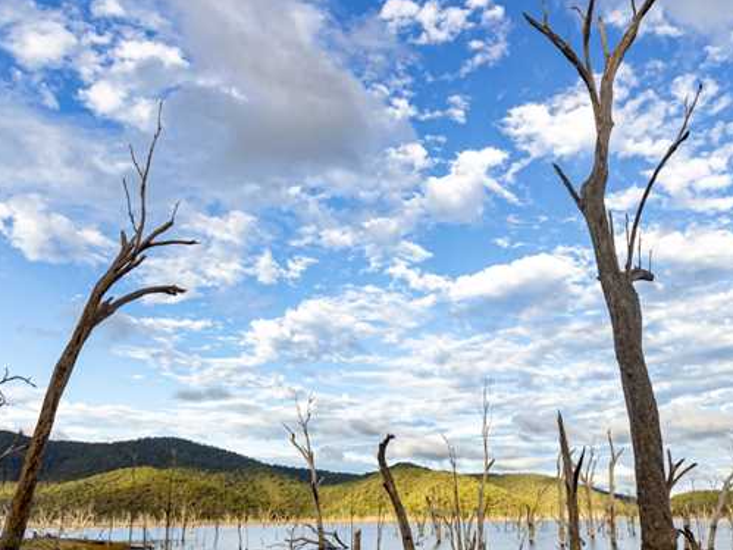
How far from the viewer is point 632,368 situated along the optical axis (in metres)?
10.9

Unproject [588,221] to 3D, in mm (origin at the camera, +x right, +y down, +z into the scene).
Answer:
(4297, -1036, 12296)

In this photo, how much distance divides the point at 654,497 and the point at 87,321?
14.3 m

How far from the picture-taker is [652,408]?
421 inches

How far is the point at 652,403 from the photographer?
35.2 ft

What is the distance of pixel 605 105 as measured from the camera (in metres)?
12.7

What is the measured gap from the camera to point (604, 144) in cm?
1250

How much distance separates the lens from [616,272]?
38.5 feet

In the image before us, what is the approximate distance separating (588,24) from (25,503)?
16648 mm

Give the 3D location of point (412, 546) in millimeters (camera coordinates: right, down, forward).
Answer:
(2385, 13693, 32542)

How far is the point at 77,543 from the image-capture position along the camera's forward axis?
61.9 meters

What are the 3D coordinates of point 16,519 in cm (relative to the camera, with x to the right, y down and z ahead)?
(-804, 577, 1645)

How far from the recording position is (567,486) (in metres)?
30.4

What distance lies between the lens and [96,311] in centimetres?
1815
